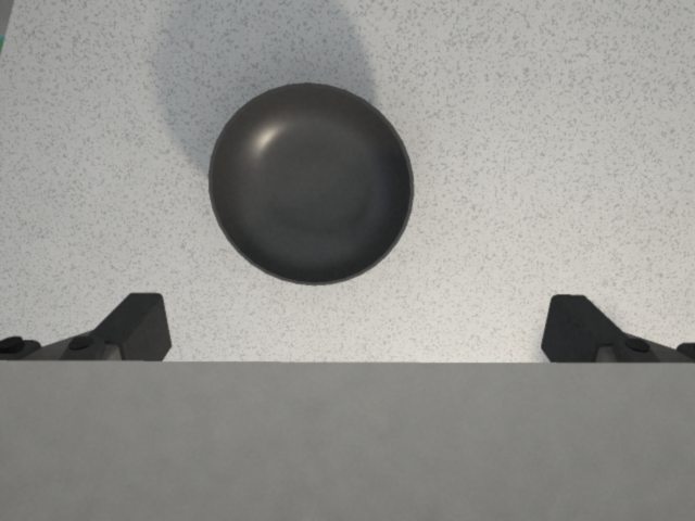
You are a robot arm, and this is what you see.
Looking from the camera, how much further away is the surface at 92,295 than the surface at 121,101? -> 0.074 m
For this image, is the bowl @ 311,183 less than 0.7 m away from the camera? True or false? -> true
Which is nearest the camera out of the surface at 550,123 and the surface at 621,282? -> the surface at 550,123
